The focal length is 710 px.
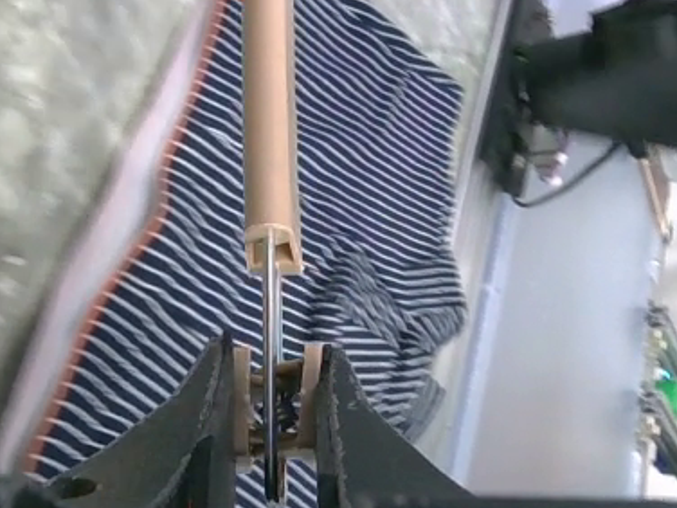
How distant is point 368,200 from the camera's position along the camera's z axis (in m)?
0.417

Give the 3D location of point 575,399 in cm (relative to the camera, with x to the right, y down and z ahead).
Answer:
(23.1, 14.2, 69.0)

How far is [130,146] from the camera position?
28.5 cm

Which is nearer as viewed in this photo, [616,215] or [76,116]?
[76,116]

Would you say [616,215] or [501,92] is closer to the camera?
[501,92]

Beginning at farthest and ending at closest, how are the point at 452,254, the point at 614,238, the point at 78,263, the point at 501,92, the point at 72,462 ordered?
the point at 614,238 → the point at 501,92 → the point at 452,254 → the point at 78,263 → the point at 72,462

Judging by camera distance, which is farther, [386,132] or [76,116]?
[386,132]

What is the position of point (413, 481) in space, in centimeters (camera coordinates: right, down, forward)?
(0.8, 2.5, 7.8)

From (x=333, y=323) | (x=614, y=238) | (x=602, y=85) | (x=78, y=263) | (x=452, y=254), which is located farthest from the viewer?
(x=614, y=238)

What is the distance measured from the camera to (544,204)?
65.5cm

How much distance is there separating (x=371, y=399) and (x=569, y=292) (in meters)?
0.368

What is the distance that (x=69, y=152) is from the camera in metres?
0.263

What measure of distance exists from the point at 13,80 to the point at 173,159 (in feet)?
0.233

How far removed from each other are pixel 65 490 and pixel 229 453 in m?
0.029

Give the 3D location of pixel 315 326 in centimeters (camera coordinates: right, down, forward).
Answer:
(-1.2, 3.8, 36.2)

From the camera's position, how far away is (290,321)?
0.351 metres

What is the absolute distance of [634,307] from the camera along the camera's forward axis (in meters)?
0.895

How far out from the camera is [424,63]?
1.565ft

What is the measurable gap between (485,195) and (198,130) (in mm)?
298

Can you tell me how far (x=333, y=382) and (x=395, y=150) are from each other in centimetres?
34.3

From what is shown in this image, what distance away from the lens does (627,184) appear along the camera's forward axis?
90.0 centimetres

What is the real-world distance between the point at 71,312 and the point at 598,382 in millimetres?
633

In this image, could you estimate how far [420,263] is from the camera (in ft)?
1.492
